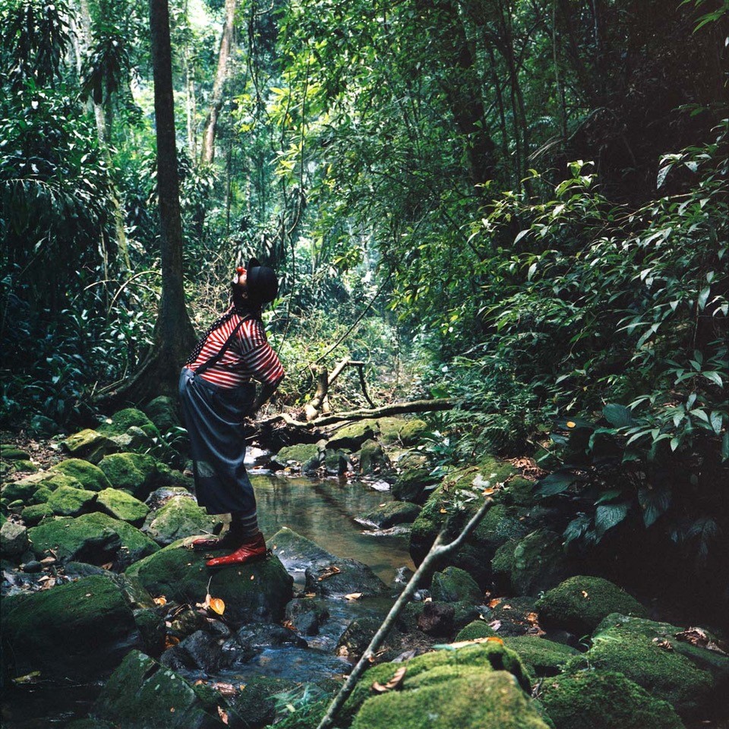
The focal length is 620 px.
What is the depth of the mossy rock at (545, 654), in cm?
309.6
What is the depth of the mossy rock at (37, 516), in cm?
525.0
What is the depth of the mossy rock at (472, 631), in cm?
356.8
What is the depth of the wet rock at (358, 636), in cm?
400.4
